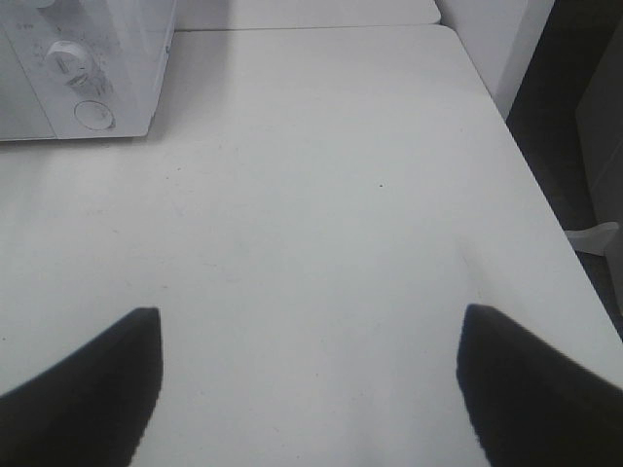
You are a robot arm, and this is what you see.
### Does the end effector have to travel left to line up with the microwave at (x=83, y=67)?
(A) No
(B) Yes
B

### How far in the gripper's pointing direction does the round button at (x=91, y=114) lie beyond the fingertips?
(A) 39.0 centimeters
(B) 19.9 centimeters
A

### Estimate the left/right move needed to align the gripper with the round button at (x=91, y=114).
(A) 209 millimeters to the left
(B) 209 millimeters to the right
A

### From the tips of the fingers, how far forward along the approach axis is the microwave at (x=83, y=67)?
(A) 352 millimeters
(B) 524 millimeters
A

